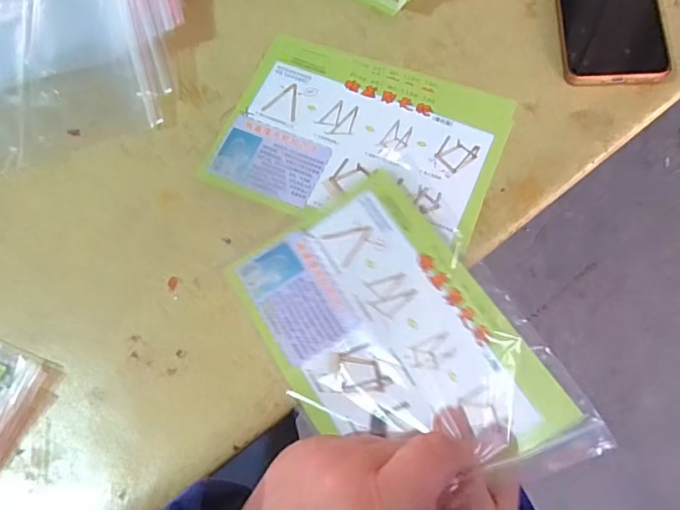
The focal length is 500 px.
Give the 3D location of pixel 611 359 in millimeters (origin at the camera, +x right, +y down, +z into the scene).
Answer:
(568, 218, 1047)

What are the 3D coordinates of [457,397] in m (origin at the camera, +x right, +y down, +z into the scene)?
(0.073, 0.088, 0.310)

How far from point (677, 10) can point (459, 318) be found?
32.8cm

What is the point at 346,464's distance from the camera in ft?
0.803

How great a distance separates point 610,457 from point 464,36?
94.7cm

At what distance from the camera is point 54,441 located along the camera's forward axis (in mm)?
328

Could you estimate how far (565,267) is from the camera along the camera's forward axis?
1.066 metres

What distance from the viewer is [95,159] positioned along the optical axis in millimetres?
401

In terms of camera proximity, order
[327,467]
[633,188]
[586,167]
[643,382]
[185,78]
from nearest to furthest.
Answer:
[327,467] < [586,167] < [185,78] < [643,382] < [633,188]

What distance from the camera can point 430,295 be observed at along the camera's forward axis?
338 millimetres

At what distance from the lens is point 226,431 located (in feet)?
1.060

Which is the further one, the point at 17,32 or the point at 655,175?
the point at 655,175

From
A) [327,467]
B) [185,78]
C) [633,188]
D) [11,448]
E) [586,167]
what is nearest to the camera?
[327,467]

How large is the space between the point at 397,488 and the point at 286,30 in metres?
0.378

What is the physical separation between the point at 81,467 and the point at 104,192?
0.653ft

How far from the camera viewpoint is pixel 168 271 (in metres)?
0.365

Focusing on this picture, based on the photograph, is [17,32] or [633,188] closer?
[17,32]

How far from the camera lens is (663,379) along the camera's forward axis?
3.314ft

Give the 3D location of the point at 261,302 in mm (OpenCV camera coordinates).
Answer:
(-56, 33, 352)

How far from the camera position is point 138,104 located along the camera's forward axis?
40.6 centimetres

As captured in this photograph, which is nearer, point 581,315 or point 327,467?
point 327,467

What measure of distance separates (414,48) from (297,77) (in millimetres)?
100
